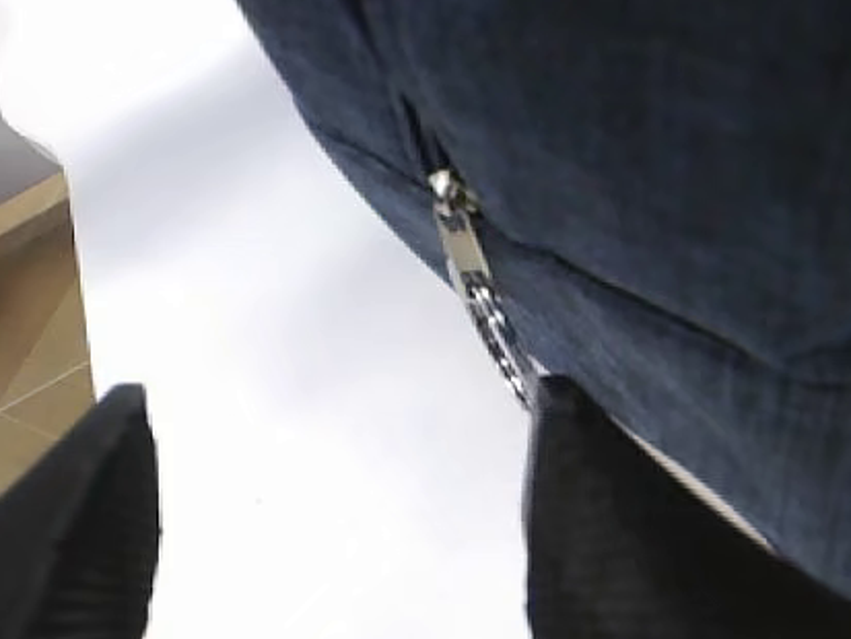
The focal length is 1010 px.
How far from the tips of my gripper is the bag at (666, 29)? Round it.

It measures 7 cm.

